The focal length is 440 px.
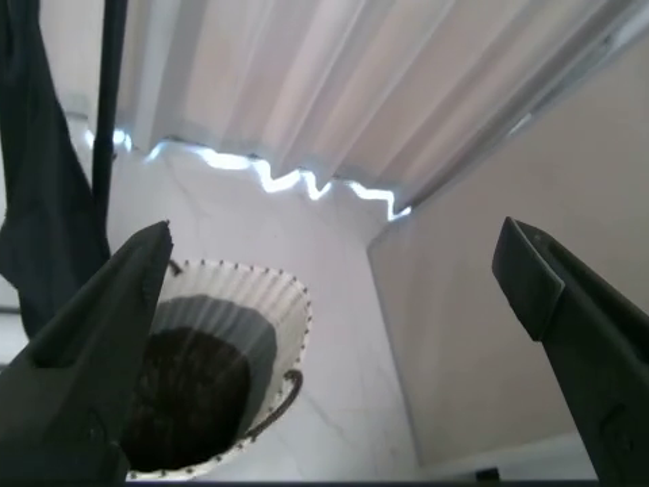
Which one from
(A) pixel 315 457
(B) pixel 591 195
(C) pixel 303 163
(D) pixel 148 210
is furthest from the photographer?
(C) pixel 303 163

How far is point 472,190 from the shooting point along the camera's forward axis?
1318 mm

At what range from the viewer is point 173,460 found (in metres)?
1.025

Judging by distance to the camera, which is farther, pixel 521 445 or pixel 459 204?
pixel 459 204

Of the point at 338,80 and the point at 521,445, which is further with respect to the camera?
the point at 338,80

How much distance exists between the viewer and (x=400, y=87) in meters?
1.441

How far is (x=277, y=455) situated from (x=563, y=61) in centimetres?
137.0

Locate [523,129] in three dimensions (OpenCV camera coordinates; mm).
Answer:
(536, -308, 1205)

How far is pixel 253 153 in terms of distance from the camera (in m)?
1.616

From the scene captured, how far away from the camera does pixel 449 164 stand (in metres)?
1.665

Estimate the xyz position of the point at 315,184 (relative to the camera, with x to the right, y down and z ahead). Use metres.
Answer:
(-0.036, -0.231, 1.732)

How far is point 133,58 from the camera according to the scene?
119.5cm

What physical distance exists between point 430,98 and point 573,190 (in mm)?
606

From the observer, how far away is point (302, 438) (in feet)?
3.948

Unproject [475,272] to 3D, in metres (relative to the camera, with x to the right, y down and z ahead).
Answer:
(0.424, 0.082, 1.261)

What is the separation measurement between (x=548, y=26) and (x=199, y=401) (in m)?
1.433

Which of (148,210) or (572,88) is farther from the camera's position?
(148,210)

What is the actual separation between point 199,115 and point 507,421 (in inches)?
50.17

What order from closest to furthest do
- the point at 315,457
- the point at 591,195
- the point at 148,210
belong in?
the point at 591,195 < the point at 315,457 < the point at 148,210

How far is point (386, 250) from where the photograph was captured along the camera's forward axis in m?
1.592

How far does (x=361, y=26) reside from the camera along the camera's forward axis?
4.008 ft

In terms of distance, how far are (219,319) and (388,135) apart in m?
0.949

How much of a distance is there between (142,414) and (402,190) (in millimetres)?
1279
